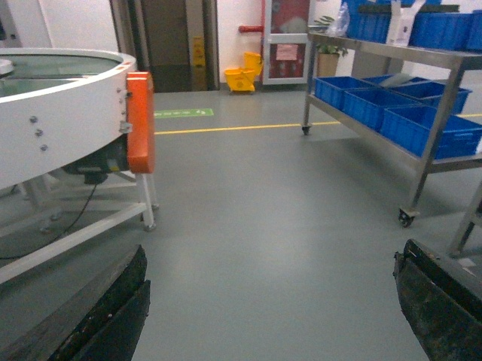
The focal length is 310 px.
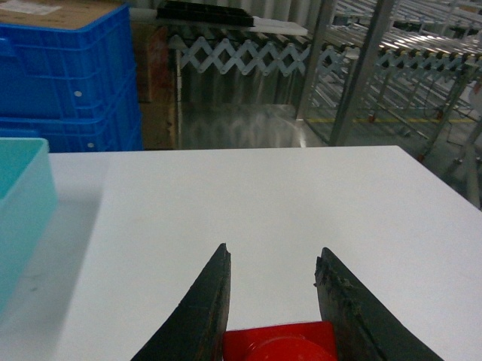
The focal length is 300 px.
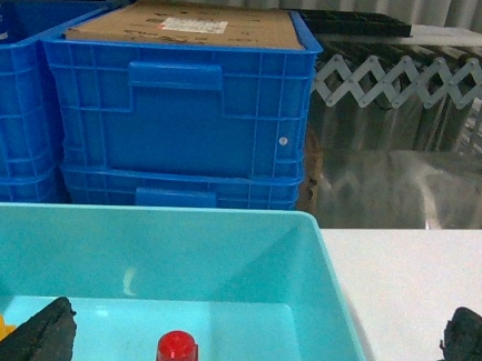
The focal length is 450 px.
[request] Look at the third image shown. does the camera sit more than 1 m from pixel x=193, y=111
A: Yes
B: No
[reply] B
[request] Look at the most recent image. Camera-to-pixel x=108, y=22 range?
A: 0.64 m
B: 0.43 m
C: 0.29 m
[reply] A
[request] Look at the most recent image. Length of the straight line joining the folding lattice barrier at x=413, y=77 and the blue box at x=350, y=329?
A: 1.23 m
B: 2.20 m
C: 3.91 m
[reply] A
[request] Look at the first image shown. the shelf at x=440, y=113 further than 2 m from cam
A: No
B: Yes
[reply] A
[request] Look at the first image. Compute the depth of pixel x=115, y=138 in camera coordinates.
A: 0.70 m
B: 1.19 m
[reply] B
